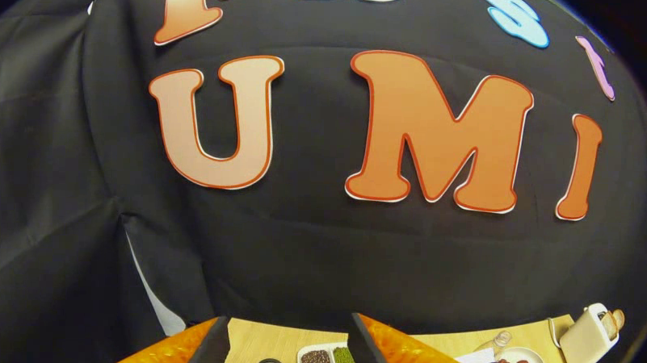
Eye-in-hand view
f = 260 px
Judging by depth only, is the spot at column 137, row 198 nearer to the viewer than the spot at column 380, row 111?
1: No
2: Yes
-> 1
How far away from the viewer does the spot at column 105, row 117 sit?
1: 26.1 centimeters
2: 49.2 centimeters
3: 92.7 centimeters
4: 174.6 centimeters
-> 2
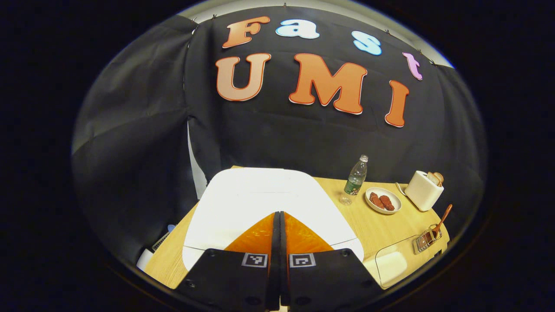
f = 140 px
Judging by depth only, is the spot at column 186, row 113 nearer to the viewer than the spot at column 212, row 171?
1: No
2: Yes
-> 2
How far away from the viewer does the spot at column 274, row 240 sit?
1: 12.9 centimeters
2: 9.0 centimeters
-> 2
